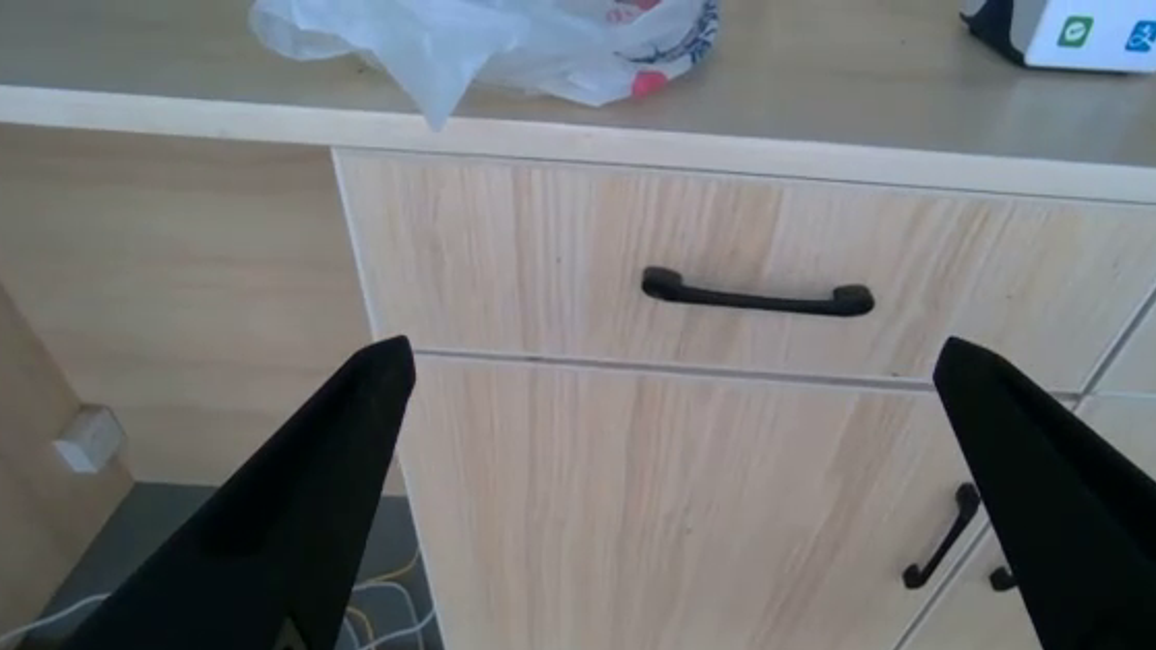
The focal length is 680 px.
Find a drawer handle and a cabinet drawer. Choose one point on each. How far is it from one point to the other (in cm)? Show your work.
Drawer handle: at (664, 286), depth ≈ 37.0 cm
Cabinet drawer: at (509, 249), depth ≈ 37.4 cm
Offset in the image plane ≈ 8.8 cm
Depth offset = 37.4 − 37.0 = 0.4 cm
Total distance = √(offset in the image plane² + depth offset²) = √(8.8² + 0.4²) = 8.8 cm
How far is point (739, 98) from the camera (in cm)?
34.7
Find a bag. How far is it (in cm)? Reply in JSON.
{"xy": [592, 52], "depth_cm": 30.7}
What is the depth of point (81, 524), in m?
1.150
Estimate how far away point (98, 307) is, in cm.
100.9
